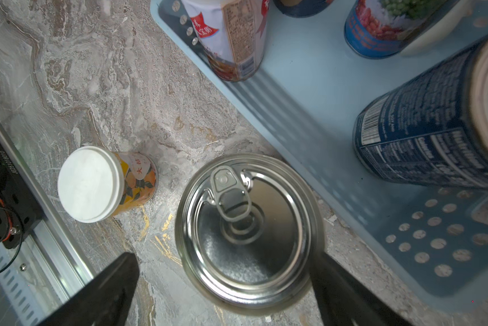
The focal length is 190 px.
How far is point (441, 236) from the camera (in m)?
0.14
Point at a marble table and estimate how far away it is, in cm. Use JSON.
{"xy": [97, 74], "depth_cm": 26.8}
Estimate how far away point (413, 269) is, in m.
0.14
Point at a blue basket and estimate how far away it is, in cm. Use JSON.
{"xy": [303, 83], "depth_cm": 21.3}
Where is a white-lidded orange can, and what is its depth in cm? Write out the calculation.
Pixel: (91, 183)
Edges: (93, 146), (119, 213)
Size in pixels = √((119 − 93)² + (213 − 146)²) = 72 px
Actual size ≈ 6.4 cm
Depth = focal length × actual size / size in pixels = 190 × 6.4 / 72 = 16.9 cm
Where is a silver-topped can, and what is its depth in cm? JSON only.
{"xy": [248, 233], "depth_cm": 11.2}
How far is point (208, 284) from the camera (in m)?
0.11
